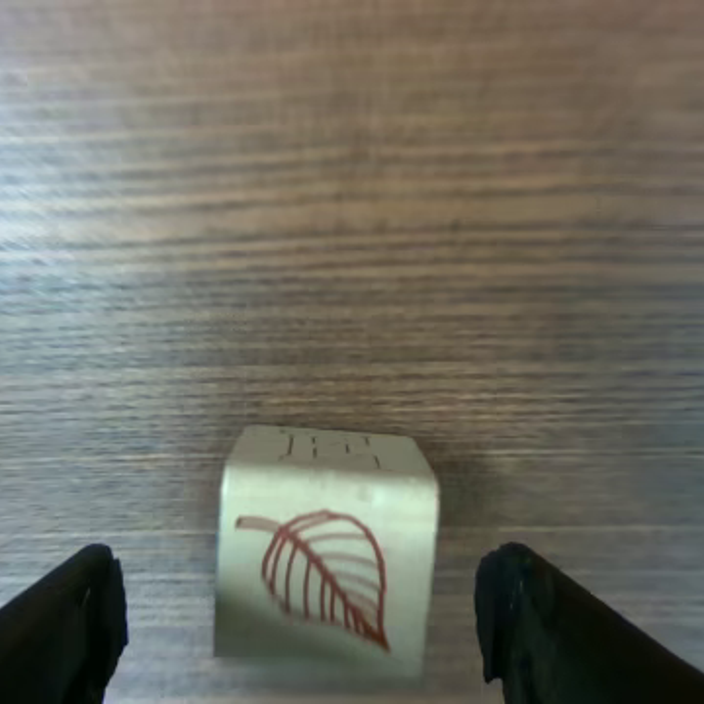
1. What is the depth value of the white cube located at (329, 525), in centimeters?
9
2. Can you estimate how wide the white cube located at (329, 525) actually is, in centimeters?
3
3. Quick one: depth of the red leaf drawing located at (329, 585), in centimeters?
9
